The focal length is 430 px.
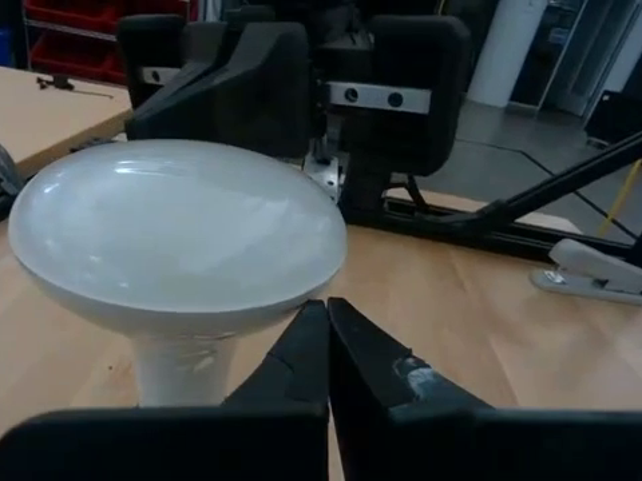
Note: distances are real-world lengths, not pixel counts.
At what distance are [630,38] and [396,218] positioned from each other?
5656 mm

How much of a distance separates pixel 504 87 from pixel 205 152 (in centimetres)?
582.3

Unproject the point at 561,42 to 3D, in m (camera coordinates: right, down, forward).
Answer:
(2.699, -2.246, 5.106)

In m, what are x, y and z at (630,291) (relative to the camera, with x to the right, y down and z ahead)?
(0.346, 0.058, 0.511)

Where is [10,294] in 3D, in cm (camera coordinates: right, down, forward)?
(-23.6, 4.1, 30.8)

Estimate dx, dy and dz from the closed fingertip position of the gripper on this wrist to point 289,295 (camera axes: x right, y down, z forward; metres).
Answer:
(-0.009, -0.007, -0.008)

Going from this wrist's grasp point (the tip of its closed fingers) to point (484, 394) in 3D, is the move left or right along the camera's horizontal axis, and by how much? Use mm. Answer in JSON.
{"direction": "right", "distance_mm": 119}

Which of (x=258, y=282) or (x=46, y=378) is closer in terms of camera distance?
(x=258, y=282)

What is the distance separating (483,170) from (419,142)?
3.60 m

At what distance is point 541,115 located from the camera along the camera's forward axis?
5.57 meters

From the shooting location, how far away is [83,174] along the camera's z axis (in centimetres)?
11.2

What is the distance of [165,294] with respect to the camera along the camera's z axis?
92 mm

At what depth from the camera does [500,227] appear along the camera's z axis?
57.0 centimetres

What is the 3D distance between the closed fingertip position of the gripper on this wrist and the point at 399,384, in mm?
45

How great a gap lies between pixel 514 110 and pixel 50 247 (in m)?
6.17

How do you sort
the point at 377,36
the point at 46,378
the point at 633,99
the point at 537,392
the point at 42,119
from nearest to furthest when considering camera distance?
1. the point at 377,36
2. the point at 46,378
3. the point at 537,392
4. the point at 42,119
5. the point at 633,99

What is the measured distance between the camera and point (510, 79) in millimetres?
5194

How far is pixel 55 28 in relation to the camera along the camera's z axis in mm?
2752

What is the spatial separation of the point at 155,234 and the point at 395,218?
1.502 ft

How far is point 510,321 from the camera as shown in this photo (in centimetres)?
42.5

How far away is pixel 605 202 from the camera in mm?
3263

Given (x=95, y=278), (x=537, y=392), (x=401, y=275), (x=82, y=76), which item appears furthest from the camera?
(x=82, y=76)

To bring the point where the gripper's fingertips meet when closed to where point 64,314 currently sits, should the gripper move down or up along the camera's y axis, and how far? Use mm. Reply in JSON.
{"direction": "down", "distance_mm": 35}

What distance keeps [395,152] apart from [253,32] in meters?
0.09

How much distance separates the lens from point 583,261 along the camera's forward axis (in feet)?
1.60

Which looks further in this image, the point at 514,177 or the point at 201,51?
the point at 514,177

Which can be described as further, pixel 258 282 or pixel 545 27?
pixel 545 27
